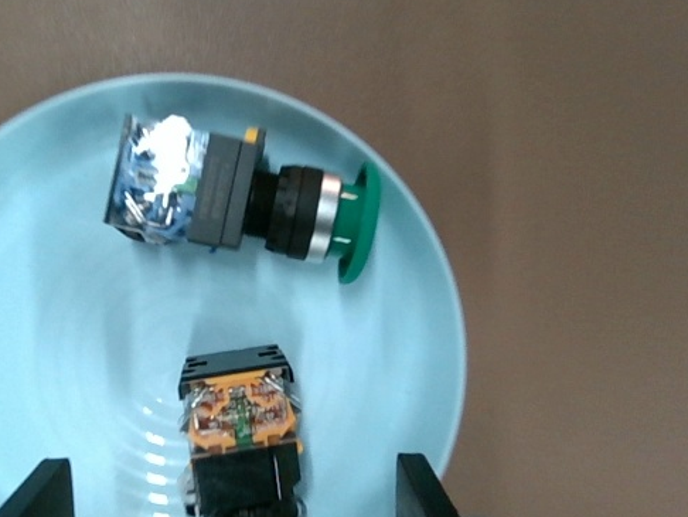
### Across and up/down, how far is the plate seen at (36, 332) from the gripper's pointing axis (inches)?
left 2.7 in, up 1.4 in

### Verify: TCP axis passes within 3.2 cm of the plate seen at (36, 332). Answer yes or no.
no

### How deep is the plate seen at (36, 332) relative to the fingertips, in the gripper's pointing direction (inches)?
roughly 0.9 in

